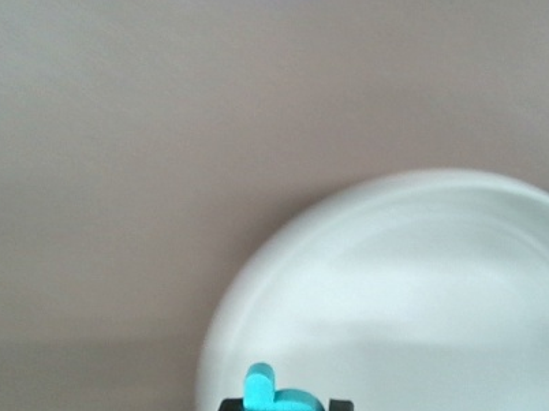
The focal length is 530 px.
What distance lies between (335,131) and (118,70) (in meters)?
0.091

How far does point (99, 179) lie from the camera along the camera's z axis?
22.9cm

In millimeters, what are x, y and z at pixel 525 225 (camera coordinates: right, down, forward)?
(106, 8, 215)

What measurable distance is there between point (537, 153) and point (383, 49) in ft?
0.269

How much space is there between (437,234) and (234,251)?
0.289 ft

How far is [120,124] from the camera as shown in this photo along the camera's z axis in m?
0.225

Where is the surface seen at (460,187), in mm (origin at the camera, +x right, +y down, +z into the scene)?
(75, -7, 209)

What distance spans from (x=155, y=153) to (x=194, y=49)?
0.148ft

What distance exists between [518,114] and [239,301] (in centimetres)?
14.3

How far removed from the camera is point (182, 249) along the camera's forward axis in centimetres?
23.2

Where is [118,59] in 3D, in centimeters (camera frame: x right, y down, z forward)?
(-6.2, -5.8, 22.2)

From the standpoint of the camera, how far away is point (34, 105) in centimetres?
22.5

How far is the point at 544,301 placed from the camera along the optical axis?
8.87 inches

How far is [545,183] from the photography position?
22.6cm

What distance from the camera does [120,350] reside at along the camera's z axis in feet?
0.785

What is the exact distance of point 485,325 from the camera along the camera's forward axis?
230mm

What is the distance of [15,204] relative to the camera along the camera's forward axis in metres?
0.230

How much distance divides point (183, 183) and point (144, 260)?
0.038 m
